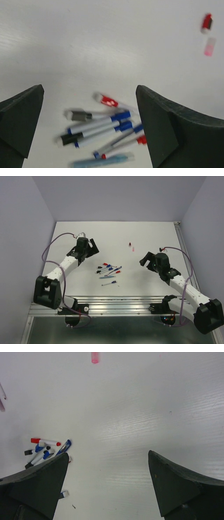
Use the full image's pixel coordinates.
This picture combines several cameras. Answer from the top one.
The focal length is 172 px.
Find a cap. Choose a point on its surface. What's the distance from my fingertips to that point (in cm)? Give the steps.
Where the fingertips would meet: at (89, 88), depth ~ 14.9 cm
Cap: at (206, 22), depth ~ 35.3 cm
Ahead = object depth - fingertip depth = 35.3 - 14.9 = 20.4 cm
Right of the fingertips ~ 23.6 cm
Down from the fingertips ~ -11.4 cm
Distance = sqrt(ahead**2 + right**2 + down**2) = sqrt(20.4**2 + 23.6**2 + (-11.4)**2) = 33.2 cm
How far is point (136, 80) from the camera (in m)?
0.307
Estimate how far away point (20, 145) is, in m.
0.107
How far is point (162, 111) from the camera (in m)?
0.094
